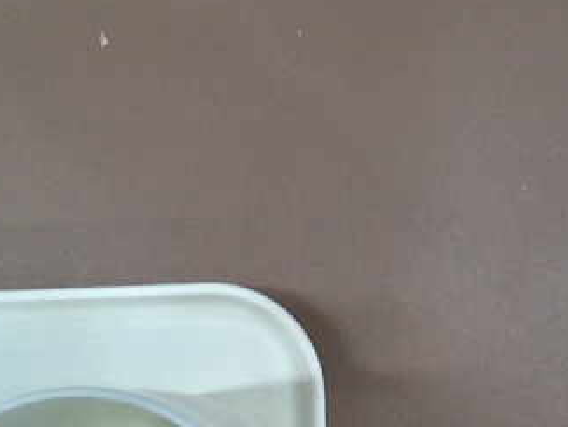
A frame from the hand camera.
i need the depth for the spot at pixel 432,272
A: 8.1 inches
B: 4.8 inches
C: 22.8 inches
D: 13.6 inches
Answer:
A
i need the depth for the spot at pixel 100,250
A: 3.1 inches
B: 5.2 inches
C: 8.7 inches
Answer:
C
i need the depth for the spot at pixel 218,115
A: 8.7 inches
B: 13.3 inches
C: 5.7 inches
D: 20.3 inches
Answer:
A
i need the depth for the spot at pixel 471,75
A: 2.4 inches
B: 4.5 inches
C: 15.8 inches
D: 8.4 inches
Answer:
D
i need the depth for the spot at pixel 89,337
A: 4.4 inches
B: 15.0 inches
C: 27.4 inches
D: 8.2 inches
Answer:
D
